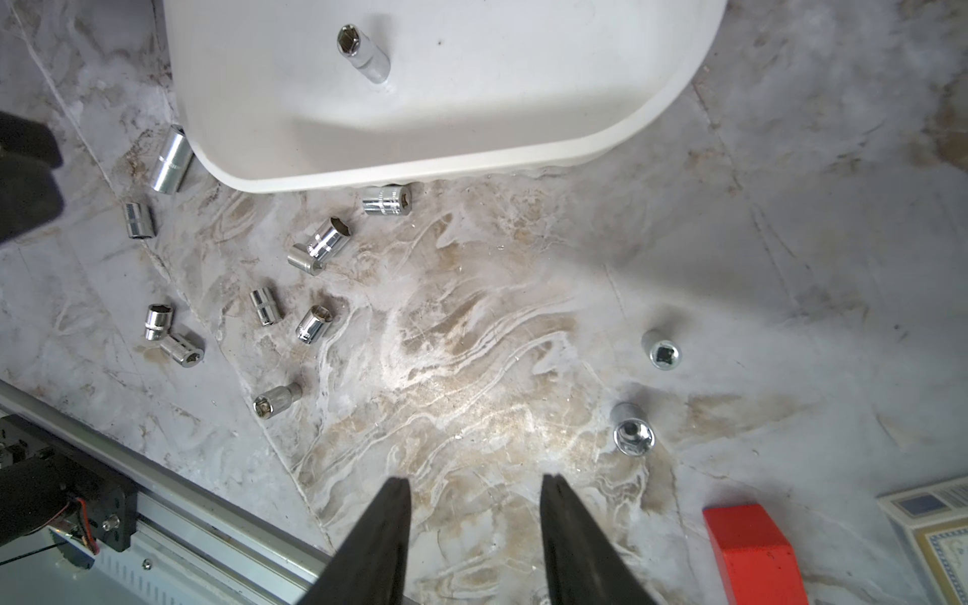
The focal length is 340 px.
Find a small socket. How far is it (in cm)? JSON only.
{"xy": [159, 311], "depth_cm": 27.3}
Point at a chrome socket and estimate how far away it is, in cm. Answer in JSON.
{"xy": [274, 402], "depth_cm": 23.1}
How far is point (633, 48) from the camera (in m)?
0.168
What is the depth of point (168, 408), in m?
0.301
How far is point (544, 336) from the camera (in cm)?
20.0
